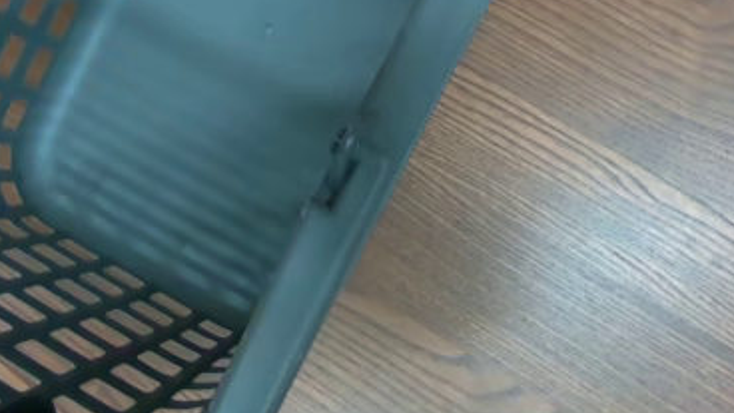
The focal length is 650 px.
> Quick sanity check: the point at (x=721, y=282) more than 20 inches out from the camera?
No.
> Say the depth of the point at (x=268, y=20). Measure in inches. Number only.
17.8
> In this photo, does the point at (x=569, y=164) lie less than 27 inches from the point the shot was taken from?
Yes.
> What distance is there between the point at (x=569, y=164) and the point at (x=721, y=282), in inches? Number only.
4.8
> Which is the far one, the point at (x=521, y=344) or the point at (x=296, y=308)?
point at (x=521, y=344)
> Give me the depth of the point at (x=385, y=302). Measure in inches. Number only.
17.2
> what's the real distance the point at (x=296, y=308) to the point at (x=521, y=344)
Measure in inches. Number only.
11.9
